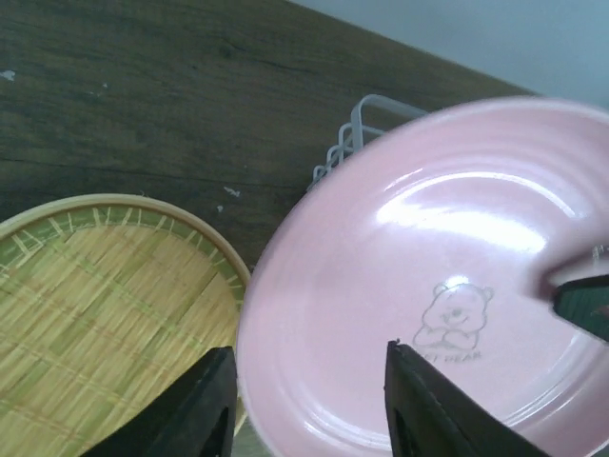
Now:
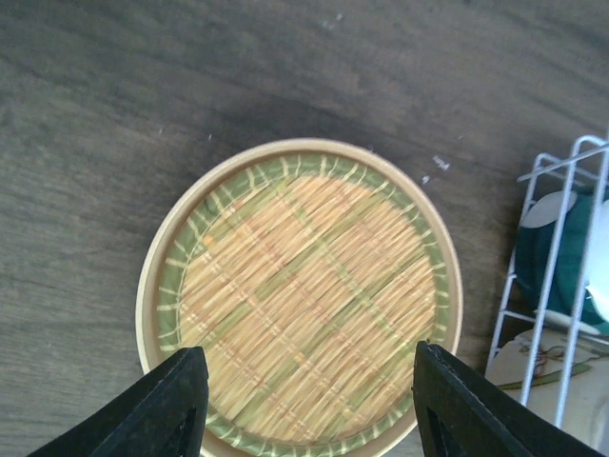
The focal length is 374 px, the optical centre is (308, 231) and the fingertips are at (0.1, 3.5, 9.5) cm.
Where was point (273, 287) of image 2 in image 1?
[71, 338]
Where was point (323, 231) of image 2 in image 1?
[114, 275]
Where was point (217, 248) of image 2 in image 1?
out of view
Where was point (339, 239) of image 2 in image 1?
[133, 278]
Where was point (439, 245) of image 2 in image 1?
[228, 261]
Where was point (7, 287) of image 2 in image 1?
out of view
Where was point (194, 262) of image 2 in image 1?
out of view
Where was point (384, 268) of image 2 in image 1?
[184, 293]
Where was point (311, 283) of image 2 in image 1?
[113, 324]
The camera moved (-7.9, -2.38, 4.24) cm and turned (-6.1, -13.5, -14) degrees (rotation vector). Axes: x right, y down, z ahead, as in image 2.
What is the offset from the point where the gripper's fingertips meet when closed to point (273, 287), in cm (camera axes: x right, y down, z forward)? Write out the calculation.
Match in image 1: (71, 338)
Lens distortion: small
Corrected for the turn = (71, 338) rotated by (6.1, 13.5, 14) degrees = (171, 244)
Disparity in x = 171 - 273 = -102 px
Pixels from centre = 171 - 308 = -137 px
Depth = (focal length * move right - pixels from centre * move ahead) / disparity = (374 * (-7.9) - (-137) * 4.24) / (-102) = (-2954.6 - (-580.88)) / (-102) = -2373.72 / (-102) = 23.3 cm
Right of the camera = (x - centre x) * depth / focal length = (273 - 308) * 23.3 / 374 = -2.2 cm
Down from the camera = (y - centre y) * depth / focal length = (287 - 231) * 23.3 / 374 = 3.5 cm
Offset = (right, down, depth) - fingertips = (-2.2, 3.5, 23.3) - (0.1, 3.5, 9.5) = (-2.3, 0.0, 13.8) cm
Between the fingers? no
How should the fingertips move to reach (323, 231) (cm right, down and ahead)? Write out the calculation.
Match in image 1: (114, 275)
Lens distortion: small
Corrected for the turn = (114, 275) rotated by (6.1, 13.5, 14) degrees = (215, 199)
Disparity in x = 215 - 323 = -108 px
Pixels from centre = 215 - 308 = -93 px
Depth = (focal length * move right - pixels from centre * move ahead) / disparity = (374 * (-7.9) - (-93) * 4.24) / (-108) = (-2954.6 - (-394.32)) / (-108) = -2560.28 / (-108) = 23.7 cm
Right of the camera = (x - centre x) * depth / focal length = (323 - 308) * 23.7 / 374 = 1.0 cm
Down from the camera = (y - centre y) * depth / focal length = (231 - 231) * 23.7 / 374 = 0.0 cm
Offset = (right, down, depth) - fingertips = (1.0, 0.0, 23.7) - (0.1, 3.5, 9.5) = (0.9, -3.5, 14.2) cm
Between the fingers? no
